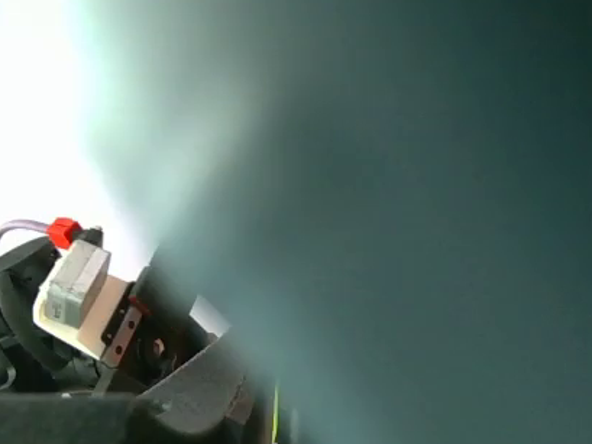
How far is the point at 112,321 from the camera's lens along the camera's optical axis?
37.1 centimetres

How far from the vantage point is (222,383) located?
8.5 cm

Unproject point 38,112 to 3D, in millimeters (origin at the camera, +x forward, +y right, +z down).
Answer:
(837, -381, -163)

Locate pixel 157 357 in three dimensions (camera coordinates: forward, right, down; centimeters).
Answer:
(39.6, -9.8, 9.6)

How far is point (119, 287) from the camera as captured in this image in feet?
1.267

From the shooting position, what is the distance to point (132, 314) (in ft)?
1.264

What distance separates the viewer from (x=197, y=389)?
0.083m

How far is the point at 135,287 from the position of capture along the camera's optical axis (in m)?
0.396

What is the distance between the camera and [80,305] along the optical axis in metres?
0.334

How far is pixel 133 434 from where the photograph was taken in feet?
0.122

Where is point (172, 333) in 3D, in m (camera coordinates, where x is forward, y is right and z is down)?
(0.409, -0.089, 0.081)

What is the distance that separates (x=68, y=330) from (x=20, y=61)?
626mm

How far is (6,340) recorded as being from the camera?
0.428 metres
